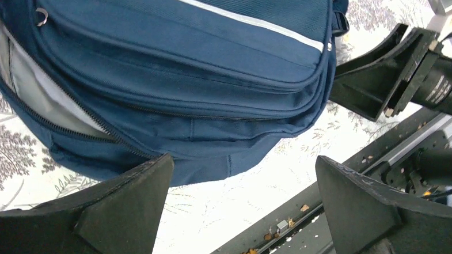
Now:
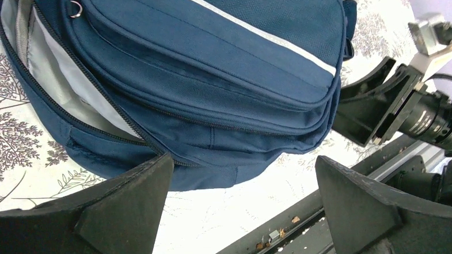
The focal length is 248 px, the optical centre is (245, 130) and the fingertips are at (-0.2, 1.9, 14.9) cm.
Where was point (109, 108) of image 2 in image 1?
[81, 110]
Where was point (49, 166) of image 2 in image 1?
[45, 172]
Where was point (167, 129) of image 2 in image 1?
[145, 125]
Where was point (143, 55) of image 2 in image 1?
[113, 54]
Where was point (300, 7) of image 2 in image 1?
out of view
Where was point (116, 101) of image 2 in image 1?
[88, 102]
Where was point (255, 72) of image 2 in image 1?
[232, 58]
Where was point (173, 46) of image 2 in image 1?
[141, 41]
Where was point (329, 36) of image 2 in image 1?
[312, 10]
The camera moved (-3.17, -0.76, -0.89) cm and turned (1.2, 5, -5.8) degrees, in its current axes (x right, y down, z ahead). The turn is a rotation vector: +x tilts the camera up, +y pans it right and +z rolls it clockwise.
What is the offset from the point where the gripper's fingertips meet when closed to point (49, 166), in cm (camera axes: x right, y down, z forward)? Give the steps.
In image 1: (45, 172)
Lens distortion: small
Corrected for the turn = (45, 172) rotated by (-1.2, -5, 5.8) degrees = (2, 158)
Parallax in x = 2 - 49 = -47 px
Pixels from centre = 2 - 245 = -243 px
Depth = (focal length × move right - pixels from centre × move ahead) / parallax = (248 × (-3.17) - (-243) × (-0.89)) / (-47) = (-786.16 - 216.27) / (-47) = -1002.43 / (-47) = 21.3 cm
Right of the camera ≈ -17.1 cm
Down from the camera ≈ 3.1 cm
Offset = (right, down, depth) - fingertips = (-17.1, 3.1, 21.3) - (-0.2, 1.9, 14.9) = (-16.9, 1.2, 6.4) cm
Would the fingertips close on that exact spot? no
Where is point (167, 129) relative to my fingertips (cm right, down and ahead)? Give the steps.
In image 1: (145, 125)
Lens distortion: small
Corrected for the turn = (145, 125) rotated by (-1.2, -5, 5.8) degrees = (120, 118)
Parallax in x = 120 - 167 = -47 px
Pixels from centre = 120 - 245 = -125 px
Depth = (focal length × move right - pixels from centre × move ahead) / parallax = (248 × (-3.17) - (-125) × (-0.89)) / (-47) = (-786.16 - 111.25) / (-47) = -897.41 / (-47) = 19.1 cm
Right of the camera = (x - centre x) × depth / focal length = (167 - 245) × 19.1 / 248 = -6.0 cm
Down from the camera = (y - centre y) × depth / focal length = (129 - 130) × 19.1 / 248 = -0.1 cm
Offset = (right, down, depth) - fingertips = (-6.0, -0.1, 19.1) - (-0.2, 1.9, 14.9) = (-5.8, -2.0, 4.2) cm
Would the fingertips close on that exact spot? no
